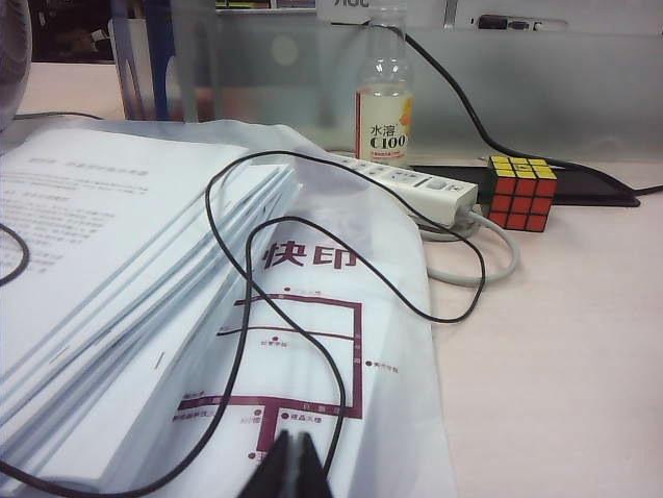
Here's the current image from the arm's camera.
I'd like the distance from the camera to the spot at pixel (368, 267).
approximately 36 centimetres
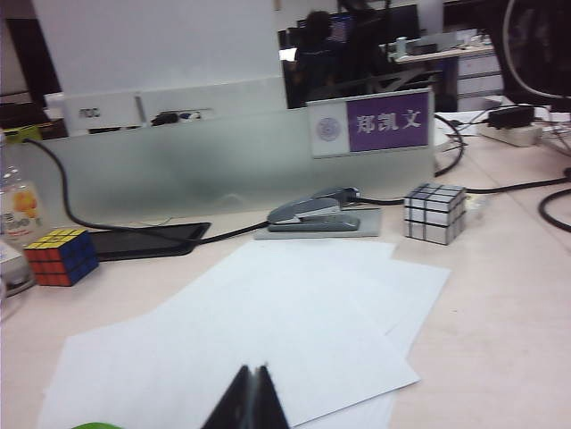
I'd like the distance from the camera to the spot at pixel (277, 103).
approximately 76 centimetres
